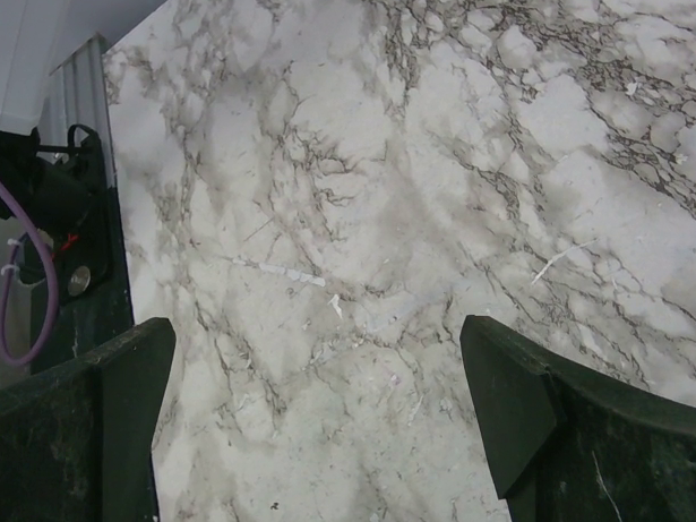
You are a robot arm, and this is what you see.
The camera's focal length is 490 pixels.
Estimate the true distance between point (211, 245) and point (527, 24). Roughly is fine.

About 29 centimetres.

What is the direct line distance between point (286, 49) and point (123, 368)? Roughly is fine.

About 41 centimetres.

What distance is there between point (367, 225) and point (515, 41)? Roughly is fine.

About 17 centimetres.

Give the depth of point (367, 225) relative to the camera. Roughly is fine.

About 34 centimetres.

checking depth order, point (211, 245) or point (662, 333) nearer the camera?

Point (662, 333).

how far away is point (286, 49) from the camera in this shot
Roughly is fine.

About 45 centimetres.

